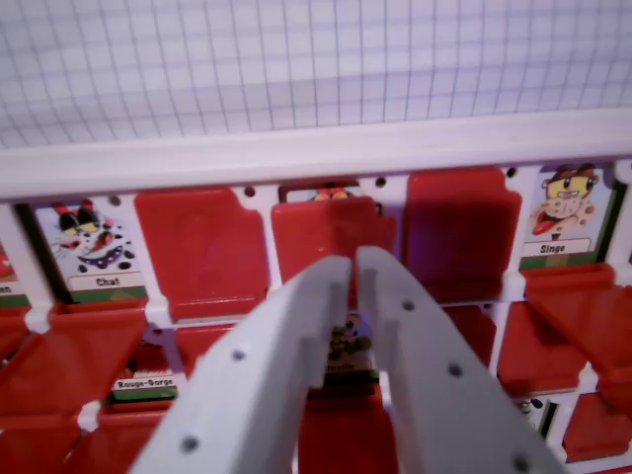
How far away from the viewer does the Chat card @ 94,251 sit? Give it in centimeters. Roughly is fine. It's 9 centimeters away.
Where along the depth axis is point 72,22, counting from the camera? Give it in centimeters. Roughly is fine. I'd estimate 7 centimeters.
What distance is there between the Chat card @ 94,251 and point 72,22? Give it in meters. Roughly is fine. Around 0.05 meters, point to point.
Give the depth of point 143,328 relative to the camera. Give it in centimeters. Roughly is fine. The camera is 9 centimeters from point 143,328.
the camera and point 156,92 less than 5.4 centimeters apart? No
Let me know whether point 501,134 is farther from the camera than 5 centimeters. Yes
